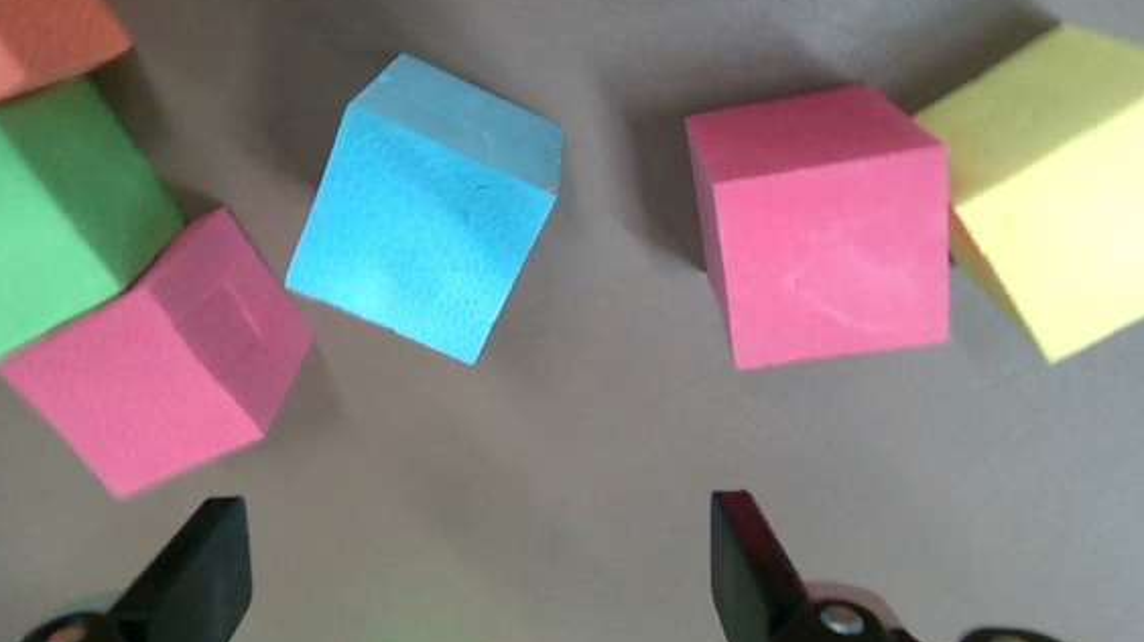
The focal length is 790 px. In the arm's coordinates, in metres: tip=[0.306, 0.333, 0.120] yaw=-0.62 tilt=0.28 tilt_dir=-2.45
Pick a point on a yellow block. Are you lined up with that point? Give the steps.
Yellow block: pixel (1063, 137)
Where the gripper would land: (524, 252)
Gap right in the picture ≈ 0.141 m
Gap up in the picture ≈ 0.060 m
Picture right, in the arm's axes = (cos(yaw), sin(yaw)) = (cos(-0.62), sin(-0.62)) = (0.814, -0.581)
Picture up, in the arm's axes = (-sin(yaw), cos(yaw)) = (0.581, 0.814)
Move = gap right * picture right + gap up * picture up = 0.141 * (0.814, -0.581) + 0.060 * (0.581, 0.814) = (0.150, -0.033) m
New position = tip + move = (0.306, 0.333) + (0.150, -0.033) = (0.456, 0.300) m
Distance to move = sqrt(0.150^2 + (-0.033)^2) = 0.154 m
Lined up (within 0.02 m)? 0.154 >= 0.02, so no
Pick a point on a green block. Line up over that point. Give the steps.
Green block: pixel (25, 214)
Where the gripper would land: (524, 252)
Gap right in the picture ≈ -0.135 m
Gap up in the picture ≈ 0.036 m
Picture right, in the arm's axes = (cos(yaw), sin(yaw)) = (cos(-0.62), sin(-0.62)) = (0.814, -0.581)
Picture up, in the arm's axes = (-sin(yaw), cos(yaw)) = (0.581, 0.814)
Move = gap right * picture right + gap up * picture up = -0.135 * (0.814, -0.581) + 0.036 * (0.581, 0.814) = (-0.089, 0.108) m
New position = tip + move = (0.306, 0.333) + (-0.089, 0.108) = (0.217, 0.441) m
Distance to move = sqrt((-0.089)^2 + 0.108^2) = 0.140 m
Lined up already (within 0.02 m)? 0.140 >= 0.02, so no
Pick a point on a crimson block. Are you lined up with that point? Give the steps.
Crimson block: pixel (173, 376)
Where the gripper would land: (524, 252)
Gap right in the picture ≈ -0.100 m
Gap up in the picture ≈ -0.015 m
Picture right, in the arm's axes = (cos(yaw), sin(yaw)) = (cos(-0.62), sin(-0.62)) = (0.814, -0.581)
Picture up, in the arm's axes = (-sin(yaw), cos(yaw)) = (0.581, 0.814)
Move = gap right * picture right + gap up * picture up = -0.100 * (0.814, -0.581) + (-0.015) * (0.581, 0.814) = (-0.090, 0.046) m
New position = tip + move = (0.306, 0.333) + (-0.090, 0.046) = (0.216, 0.379) m
Distance to move = sqrt((-0.090)^2 + 0.046^2) = 0.101 m
Lined up (within 0.02 m)? 0.101 >= 0.02, so no
